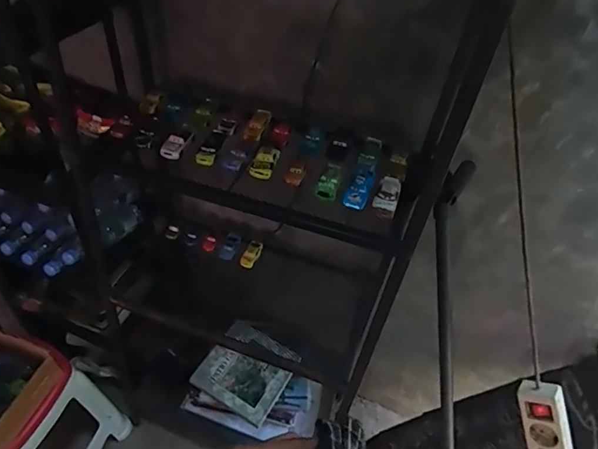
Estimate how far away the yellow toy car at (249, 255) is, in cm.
109.0
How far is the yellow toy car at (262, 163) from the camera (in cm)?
73.5
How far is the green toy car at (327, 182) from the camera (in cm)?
70.7
